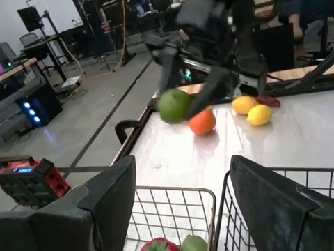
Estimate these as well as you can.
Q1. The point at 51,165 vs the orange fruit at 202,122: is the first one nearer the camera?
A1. no

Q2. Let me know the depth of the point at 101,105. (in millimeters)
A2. 3390 millimeters

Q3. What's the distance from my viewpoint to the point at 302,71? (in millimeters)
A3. 792 millimeters

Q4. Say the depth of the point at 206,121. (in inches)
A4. 24.6 inches

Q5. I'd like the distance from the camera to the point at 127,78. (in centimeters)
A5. 406.2 centimeters

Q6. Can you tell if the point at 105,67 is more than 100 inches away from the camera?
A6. yes

